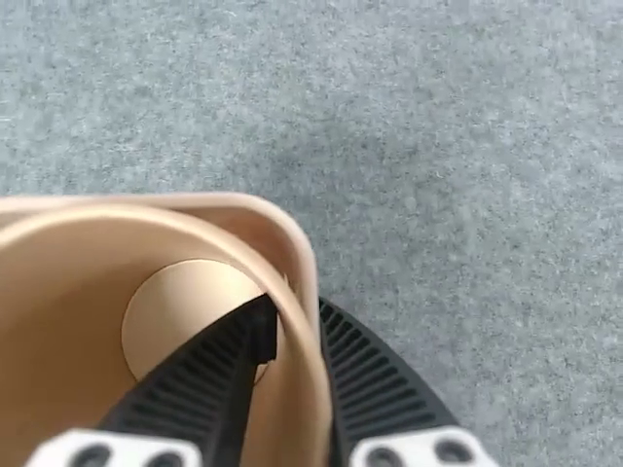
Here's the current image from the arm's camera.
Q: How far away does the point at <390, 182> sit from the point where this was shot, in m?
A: That's 0.272 meters.
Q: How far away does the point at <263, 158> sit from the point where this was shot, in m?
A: That's 0.275 meters.
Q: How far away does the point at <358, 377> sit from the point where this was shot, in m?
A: That's 0.096 meters.
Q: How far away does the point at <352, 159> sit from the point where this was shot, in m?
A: That's 0.275 meters.
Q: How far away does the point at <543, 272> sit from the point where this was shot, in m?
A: That's 0.263 meters.
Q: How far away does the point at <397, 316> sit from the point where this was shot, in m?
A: That's 0.255 meters.
